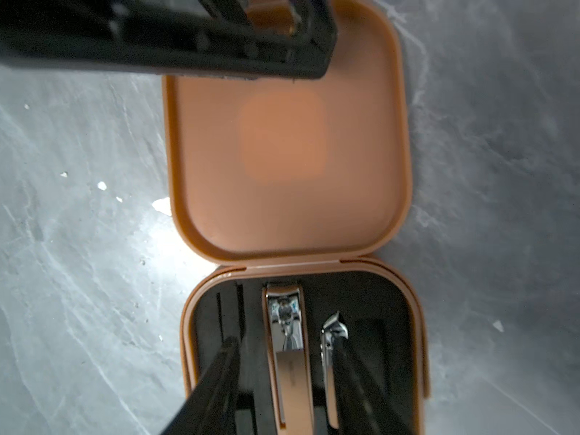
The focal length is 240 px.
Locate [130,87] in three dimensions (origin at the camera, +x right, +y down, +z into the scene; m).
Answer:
(-0.080, -0.061, 0.116)

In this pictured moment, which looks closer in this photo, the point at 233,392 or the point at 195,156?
the point at 233,392

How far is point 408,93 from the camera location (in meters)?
0.117

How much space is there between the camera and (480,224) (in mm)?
124

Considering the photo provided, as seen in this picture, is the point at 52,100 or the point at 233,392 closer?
the point at 233,392

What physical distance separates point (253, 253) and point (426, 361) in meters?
0.096

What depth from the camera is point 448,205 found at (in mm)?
123

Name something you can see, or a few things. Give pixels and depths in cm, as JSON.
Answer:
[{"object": "brown-faced clipper", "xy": [287, 308], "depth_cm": 10.9}]

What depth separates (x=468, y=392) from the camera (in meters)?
0.133

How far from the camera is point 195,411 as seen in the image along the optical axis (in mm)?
66

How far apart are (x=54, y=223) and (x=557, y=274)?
256 millimetres

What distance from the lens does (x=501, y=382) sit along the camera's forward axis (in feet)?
0.435

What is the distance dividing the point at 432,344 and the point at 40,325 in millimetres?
213

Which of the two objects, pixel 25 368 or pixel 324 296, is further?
pixel 25 368

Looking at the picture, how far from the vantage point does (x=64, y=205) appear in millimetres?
122

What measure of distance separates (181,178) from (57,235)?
79 mm

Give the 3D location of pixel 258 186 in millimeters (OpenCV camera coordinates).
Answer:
(-15, -14, 115)

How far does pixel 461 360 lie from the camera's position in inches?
5.17
